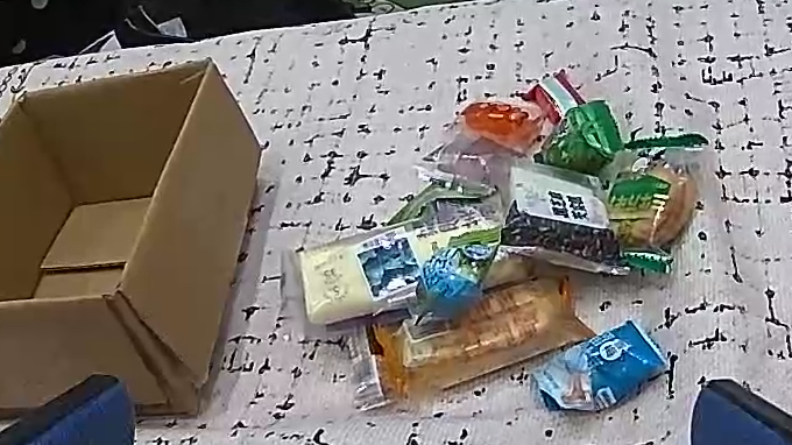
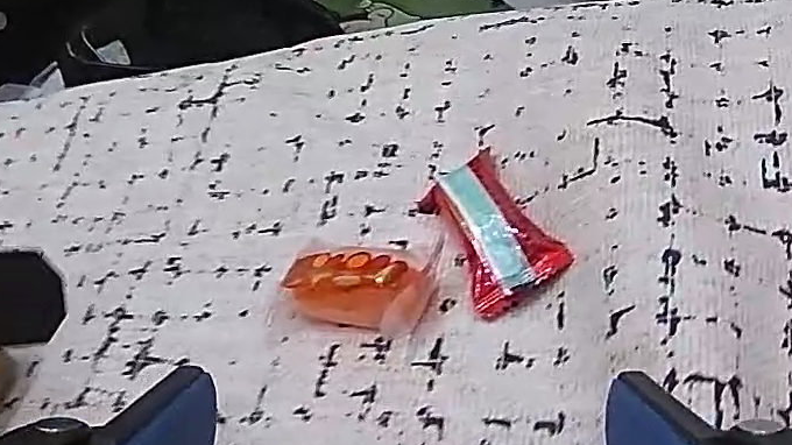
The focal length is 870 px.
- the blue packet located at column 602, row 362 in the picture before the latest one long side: 61 millimeters
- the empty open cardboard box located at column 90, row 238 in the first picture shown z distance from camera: 567 millimeters
